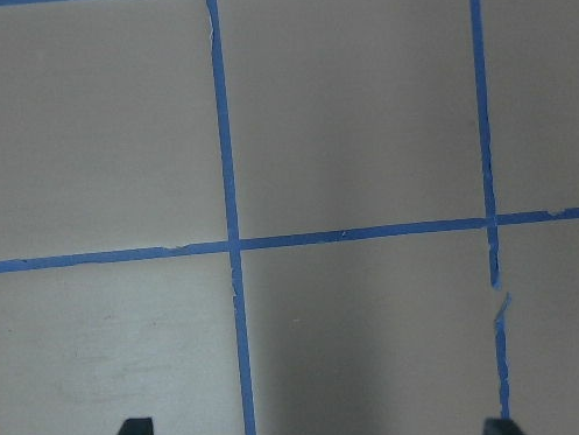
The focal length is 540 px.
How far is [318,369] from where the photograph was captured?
0.499 meters

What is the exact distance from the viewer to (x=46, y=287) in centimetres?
48.2

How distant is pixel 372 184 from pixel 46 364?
1.120ft

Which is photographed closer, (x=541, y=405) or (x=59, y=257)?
(x=59, y=257)

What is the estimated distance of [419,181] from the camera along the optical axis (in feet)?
1.671

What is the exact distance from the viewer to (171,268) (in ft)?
1.611

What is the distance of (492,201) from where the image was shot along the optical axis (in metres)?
0.514

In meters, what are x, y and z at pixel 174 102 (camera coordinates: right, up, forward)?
(-0.105, 0.105, 0.494)

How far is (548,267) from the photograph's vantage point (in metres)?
0.517

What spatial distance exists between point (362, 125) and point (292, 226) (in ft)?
0.374

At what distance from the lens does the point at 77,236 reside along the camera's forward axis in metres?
0.485

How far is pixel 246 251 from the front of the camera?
0.496m

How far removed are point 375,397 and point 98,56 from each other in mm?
403

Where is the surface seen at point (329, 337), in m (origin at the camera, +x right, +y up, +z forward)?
(0.037, -0.112, 0.500)

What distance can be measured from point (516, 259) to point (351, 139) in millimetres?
193

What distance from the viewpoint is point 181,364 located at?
1.607ft

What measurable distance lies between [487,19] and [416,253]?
0.748ft

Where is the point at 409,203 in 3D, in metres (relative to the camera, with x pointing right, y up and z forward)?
(0.112, 0.013, 0.508)

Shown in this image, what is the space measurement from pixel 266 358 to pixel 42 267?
220 mm
